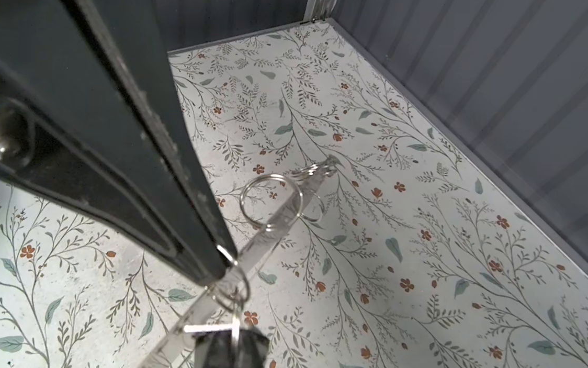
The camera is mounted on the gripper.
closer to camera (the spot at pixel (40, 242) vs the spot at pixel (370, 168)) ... spot at pixel (40, 242)
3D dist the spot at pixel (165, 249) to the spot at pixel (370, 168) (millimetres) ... 502
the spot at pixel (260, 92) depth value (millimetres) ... 613
